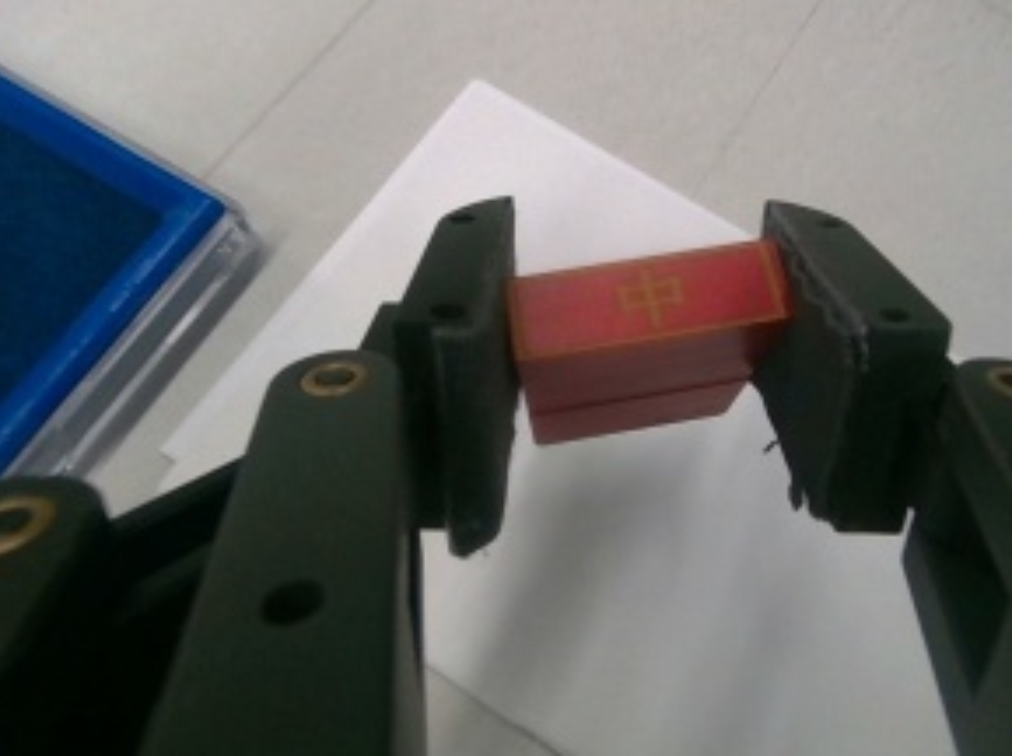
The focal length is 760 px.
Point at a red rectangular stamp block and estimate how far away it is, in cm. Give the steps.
Location: (646, 334)
Endpoints: (515, 363), (781, 321)
Span in pixels = √((781 - 515)² + (363 - 321)²) = 269 px
True span ≈ 3.4 cm
Depth = focal length × true span / span in pixels = 760 × 3.4 / 269 = 9.6 cm
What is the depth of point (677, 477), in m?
0.149
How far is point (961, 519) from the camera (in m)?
0.074
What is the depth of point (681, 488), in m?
0.148
